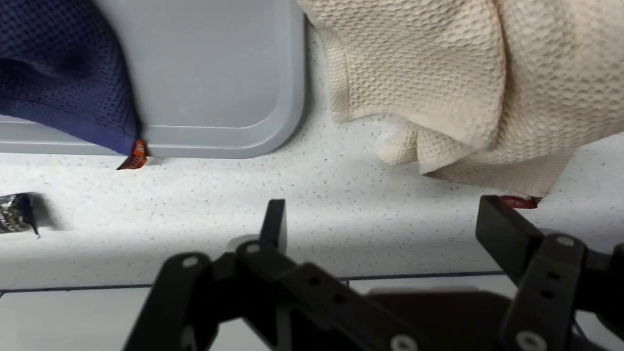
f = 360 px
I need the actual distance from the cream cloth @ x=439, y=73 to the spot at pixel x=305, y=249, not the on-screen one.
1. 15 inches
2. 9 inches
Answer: 2
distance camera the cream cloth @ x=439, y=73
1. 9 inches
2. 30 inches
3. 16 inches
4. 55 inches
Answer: 1
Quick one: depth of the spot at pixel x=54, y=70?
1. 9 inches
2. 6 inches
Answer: 1
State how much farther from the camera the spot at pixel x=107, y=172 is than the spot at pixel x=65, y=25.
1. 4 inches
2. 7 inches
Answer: 1
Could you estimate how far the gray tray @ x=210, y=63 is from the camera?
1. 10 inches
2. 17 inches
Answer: 1
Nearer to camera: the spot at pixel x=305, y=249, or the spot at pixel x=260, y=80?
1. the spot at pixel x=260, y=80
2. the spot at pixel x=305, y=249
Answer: 1
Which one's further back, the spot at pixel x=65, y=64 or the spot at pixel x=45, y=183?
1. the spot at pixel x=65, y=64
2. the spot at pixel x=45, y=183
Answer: 2
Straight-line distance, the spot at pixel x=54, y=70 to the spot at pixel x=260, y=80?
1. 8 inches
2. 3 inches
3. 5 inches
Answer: 3
